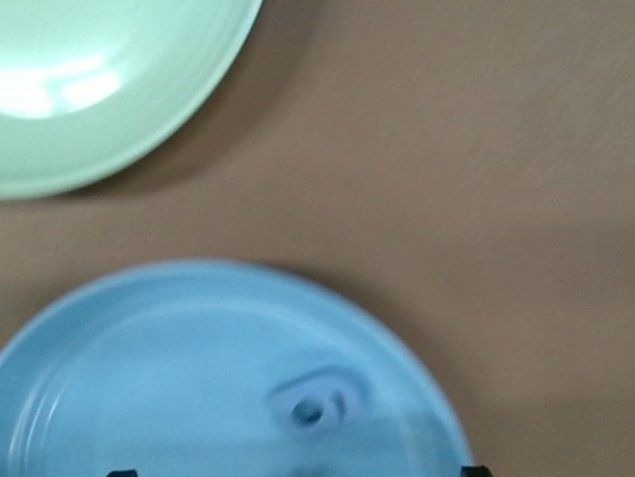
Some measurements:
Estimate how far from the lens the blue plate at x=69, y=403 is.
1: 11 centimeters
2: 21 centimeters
2

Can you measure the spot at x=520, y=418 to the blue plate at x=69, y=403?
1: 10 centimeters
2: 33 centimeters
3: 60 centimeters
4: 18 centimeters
4

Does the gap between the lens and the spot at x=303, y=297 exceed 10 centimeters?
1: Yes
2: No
1

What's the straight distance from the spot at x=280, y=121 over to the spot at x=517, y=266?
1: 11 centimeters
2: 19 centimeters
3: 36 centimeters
1

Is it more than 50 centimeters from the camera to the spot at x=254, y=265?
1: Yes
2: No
2

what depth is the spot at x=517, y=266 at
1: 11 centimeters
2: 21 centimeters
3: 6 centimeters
2

